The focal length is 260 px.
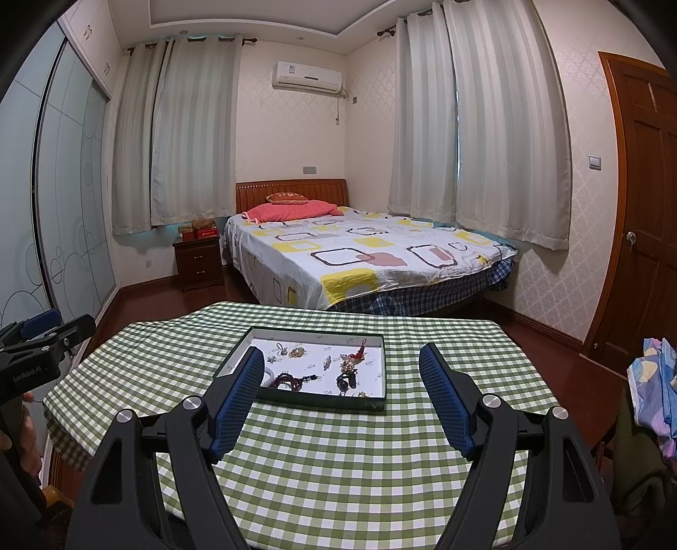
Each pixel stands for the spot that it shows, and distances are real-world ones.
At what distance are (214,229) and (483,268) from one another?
2.249 m

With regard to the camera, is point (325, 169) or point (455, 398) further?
point (325, 169)

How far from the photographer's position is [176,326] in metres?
0.662

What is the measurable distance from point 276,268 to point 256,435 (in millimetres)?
884

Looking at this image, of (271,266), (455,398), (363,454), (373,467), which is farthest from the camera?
(271,266)

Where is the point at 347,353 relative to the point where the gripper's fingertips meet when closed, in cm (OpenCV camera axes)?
(1.1, 12.6, 45.6)

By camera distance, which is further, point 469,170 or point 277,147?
point 277,147

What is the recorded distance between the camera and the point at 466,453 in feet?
0.206

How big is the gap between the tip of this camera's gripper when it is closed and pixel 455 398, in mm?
62

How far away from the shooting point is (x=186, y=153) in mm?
1996

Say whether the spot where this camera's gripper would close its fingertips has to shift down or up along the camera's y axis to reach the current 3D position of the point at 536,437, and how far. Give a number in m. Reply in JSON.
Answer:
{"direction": "down", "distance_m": 0.017}

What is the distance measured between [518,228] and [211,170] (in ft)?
8.959

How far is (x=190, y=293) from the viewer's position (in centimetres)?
214.3

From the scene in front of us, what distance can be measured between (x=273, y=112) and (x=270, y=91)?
0.287m

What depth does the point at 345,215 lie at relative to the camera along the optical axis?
8.645ft

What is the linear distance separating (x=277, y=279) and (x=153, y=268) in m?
2.008

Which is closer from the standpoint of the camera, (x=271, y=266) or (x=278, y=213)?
(x=271, y=266)

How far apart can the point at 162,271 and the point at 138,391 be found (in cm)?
242.4

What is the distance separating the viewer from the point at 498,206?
1480mm

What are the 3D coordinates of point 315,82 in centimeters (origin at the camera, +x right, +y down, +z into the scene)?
(-31.8, -238.2, 239.4)

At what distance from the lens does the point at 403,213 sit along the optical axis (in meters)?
2.347

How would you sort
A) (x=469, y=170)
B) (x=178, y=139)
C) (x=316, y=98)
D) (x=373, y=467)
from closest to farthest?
(x=373, y=467) < (x=469, y=170) < (x=178, y=139) < (x=316, y=98)

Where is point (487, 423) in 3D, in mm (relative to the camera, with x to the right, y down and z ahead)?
(49, 47, 68)

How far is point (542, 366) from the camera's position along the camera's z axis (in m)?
1.128

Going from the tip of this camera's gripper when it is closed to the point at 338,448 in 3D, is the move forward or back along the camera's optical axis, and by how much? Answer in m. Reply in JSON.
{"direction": "forward", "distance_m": 0.214}

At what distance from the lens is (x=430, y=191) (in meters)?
1.991

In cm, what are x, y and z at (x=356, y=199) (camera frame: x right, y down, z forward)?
(16.9, -102.7, 307.1)
